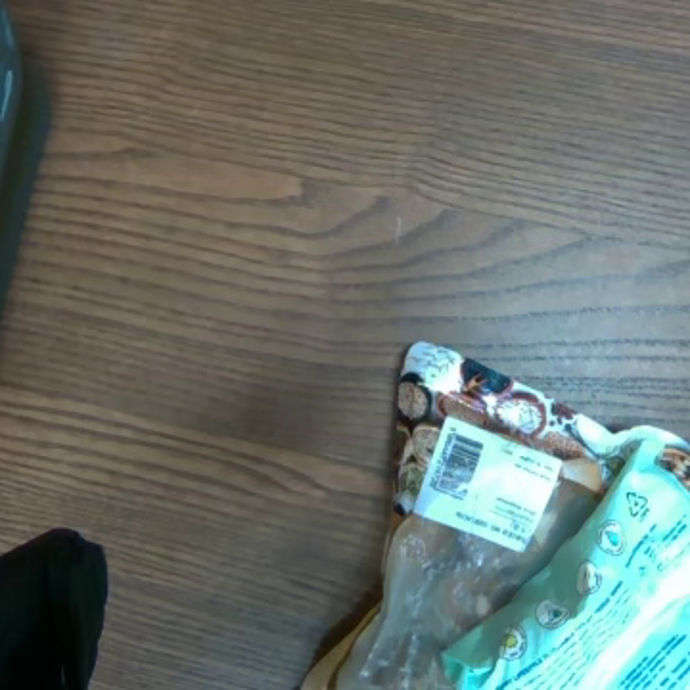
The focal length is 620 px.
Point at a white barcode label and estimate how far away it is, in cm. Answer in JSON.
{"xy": [491, 478], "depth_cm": 24.0}
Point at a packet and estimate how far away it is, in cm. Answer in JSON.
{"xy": [558, 526], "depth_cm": 24.0}
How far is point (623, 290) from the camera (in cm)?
27.4
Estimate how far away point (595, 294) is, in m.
0.275
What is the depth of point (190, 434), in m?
0.280
